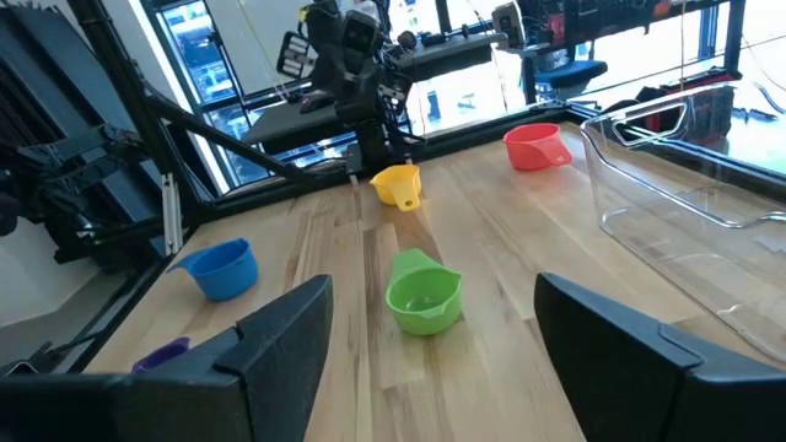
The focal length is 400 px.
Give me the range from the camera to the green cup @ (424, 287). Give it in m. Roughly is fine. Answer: 0.38 m
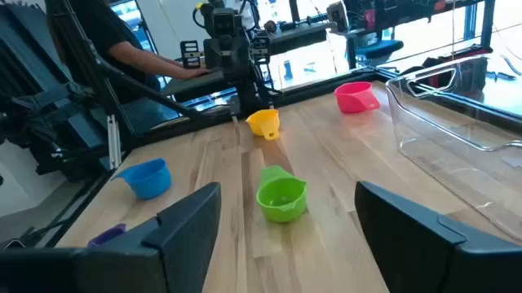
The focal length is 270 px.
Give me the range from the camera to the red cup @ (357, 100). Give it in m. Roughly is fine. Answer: 0.57 m
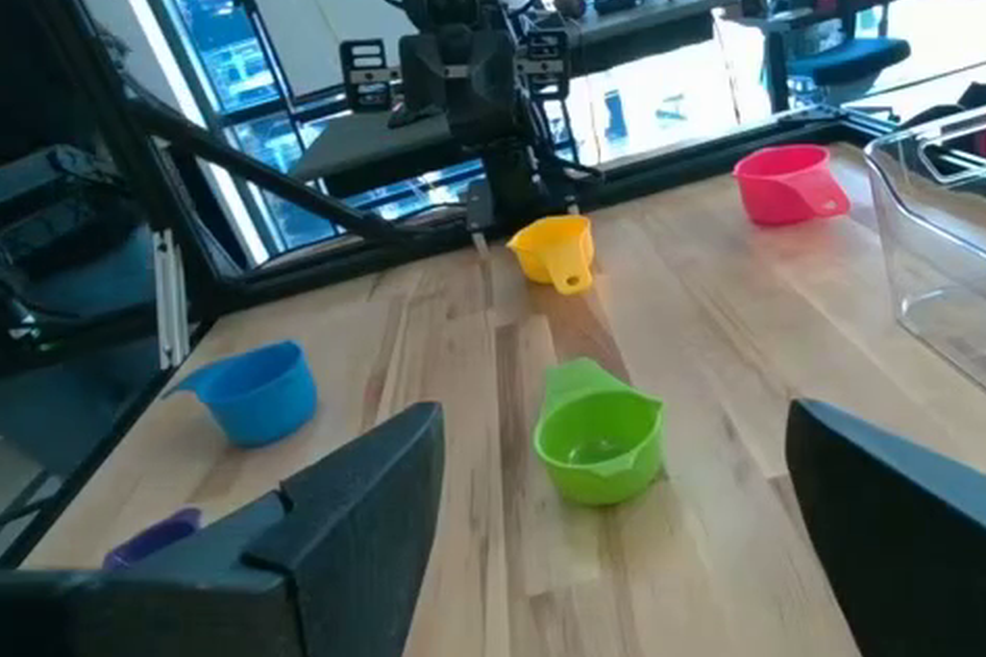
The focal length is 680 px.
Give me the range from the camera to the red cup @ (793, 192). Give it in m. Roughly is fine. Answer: 0.57 m
